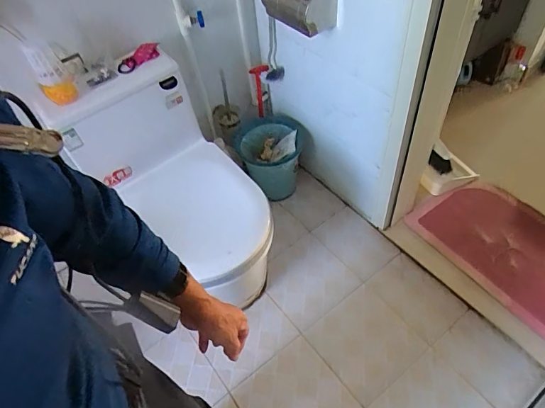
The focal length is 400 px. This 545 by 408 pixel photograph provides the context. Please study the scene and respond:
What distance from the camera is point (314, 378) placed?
129.8 centimetres

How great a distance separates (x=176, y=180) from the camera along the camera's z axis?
134.9 cm

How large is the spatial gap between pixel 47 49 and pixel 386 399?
1.44 metres

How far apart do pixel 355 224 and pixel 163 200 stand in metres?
0.76

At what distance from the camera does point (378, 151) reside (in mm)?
1417

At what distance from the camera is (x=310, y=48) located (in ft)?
4.27

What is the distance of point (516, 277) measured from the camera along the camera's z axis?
1428mm

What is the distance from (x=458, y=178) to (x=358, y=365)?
0.86m

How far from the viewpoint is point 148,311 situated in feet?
1.67

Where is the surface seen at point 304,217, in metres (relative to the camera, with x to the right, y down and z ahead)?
(0.129, 0.054, 1.638)

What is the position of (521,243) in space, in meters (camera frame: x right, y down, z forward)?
(0.921, 0.145, 1.475)

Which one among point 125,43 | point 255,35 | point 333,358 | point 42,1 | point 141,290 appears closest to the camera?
point 141,290

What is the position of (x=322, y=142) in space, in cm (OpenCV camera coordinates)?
(20.4, -25.0, 163.1)

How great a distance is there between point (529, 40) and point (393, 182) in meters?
1.04

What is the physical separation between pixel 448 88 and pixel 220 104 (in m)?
0.84

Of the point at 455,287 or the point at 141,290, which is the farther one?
the point at 455,287

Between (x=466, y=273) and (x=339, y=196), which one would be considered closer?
(x=466, y=273)

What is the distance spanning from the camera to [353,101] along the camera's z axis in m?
1.34

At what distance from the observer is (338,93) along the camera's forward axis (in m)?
1.38

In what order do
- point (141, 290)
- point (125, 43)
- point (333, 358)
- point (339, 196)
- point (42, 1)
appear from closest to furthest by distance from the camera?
1. point (141, 290)
2. point (42, 1)
3. point (125, 43)
4. point (333, 358)
5. point (339, 196)

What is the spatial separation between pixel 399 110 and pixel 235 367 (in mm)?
991

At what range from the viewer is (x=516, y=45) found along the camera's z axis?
1.88 meters

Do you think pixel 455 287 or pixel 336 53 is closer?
pixel 336 53
